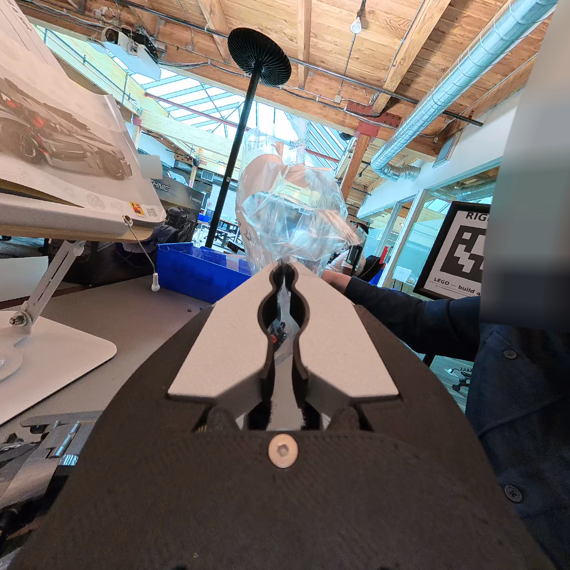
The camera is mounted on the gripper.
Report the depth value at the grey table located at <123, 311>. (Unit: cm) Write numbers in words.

Forty-three centimetres

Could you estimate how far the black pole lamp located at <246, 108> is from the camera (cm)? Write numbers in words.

One hundred fifty-three centimetres

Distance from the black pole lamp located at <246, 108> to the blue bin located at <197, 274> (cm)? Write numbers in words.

One hundred forty-five centimetres

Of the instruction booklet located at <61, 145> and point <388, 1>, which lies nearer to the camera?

The instruction booklet located at <61, 145>

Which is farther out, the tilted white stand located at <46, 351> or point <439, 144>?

Point <439, 144>

